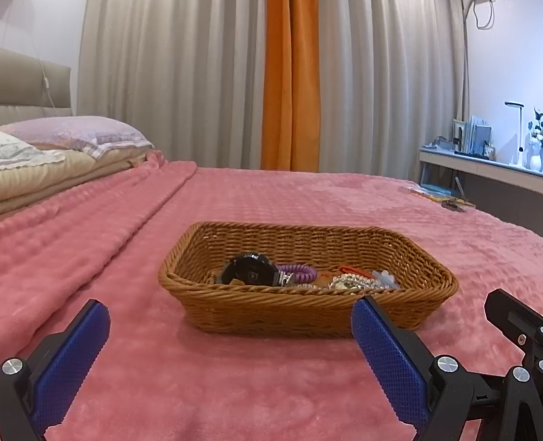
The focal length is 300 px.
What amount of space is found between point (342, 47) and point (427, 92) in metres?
0.780

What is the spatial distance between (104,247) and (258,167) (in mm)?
1739

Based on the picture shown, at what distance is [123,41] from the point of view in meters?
1.716

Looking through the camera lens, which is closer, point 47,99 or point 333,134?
point 47,99

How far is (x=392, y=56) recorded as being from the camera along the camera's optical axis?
78.08 inches

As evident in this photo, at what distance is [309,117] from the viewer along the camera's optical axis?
2033mm

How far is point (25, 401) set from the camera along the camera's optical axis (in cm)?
4.6

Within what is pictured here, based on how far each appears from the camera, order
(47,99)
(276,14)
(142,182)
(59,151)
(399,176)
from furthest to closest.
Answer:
(399,176)
(276,14)
(47,99)
(142,182)
(59,151)

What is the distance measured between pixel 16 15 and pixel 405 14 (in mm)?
2709

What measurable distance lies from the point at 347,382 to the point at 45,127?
3.275ft

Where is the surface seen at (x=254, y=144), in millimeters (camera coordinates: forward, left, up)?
(2019, 109, 513)

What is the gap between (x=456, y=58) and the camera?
2.003 m

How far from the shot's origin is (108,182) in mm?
760

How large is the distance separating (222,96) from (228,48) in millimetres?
356

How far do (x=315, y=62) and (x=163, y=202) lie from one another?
1779 mm

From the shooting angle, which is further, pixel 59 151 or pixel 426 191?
pixel 426 191

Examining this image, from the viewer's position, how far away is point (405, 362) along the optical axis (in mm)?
74

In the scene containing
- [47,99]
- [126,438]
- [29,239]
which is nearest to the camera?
[126,438]

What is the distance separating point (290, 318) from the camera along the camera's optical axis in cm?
25.1

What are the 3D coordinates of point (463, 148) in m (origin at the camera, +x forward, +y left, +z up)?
(2.031, -1.553, 0.558)

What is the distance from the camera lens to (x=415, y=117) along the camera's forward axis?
6.972ft

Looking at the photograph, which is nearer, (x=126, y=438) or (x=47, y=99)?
(x=126, y=438)

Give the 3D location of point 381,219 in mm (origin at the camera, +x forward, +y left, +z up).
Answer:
(700, -267, 3)
